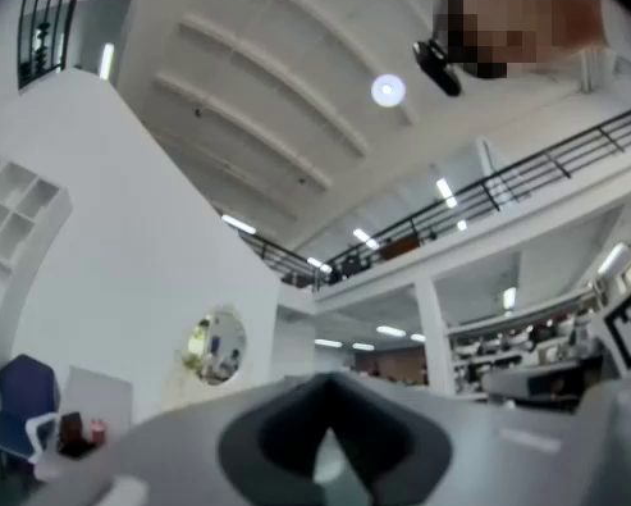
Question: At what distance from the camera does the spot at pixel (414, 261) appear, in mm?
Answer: About 2634 mm.

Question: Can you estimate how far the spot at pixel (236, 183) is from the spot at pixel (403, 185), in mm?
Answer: About 4764 mm.

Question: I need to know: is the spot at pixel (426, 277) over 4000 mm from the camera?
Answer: No.

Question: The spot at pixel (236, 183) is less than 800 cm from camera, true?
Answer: Yes.

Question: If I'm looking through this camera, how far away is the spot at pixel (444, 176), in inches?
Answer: About 179.3 in.

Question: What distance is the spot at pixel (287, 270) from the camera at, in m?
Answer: About 4.328 m.

